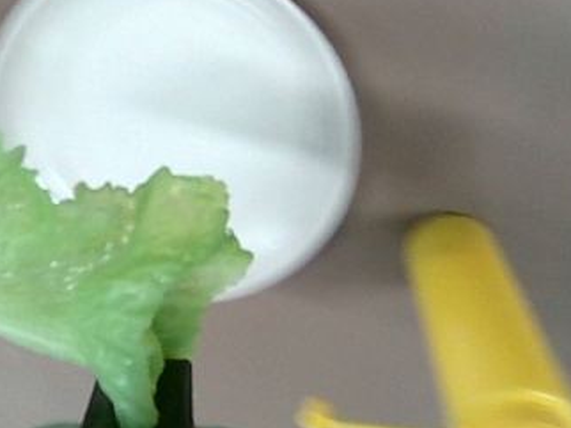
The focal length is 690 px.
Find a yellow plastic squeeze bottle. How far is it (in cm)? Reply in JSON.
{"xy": [516, 418], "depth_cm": 25.0}
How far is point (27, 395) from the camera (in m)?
0.49
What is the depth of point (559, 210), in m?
0.36
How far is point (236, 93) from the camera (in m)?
0.36
